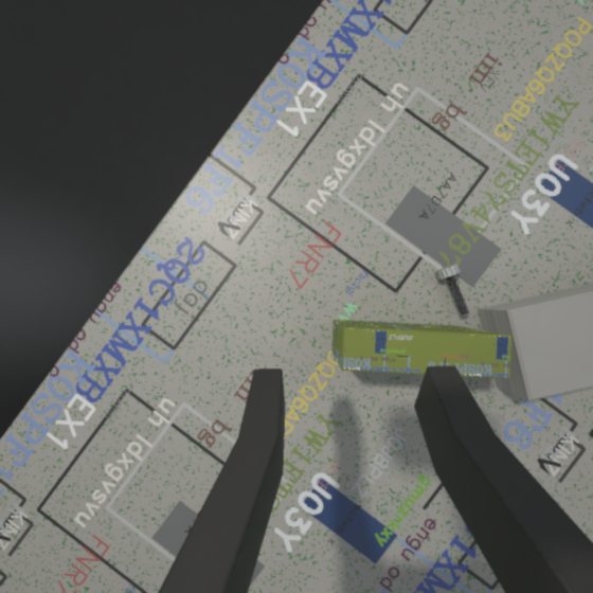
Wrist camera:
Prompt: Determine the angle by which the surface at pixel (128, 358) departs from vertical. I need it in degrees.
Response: 90

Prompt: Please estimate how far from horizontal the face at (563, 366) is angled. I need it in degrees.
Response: 0

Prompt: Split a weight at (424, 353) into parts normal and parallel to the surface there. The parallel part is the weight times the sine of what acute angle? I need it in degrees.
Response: 0

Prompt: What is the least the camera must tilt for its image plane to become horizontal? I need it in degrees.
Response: 1

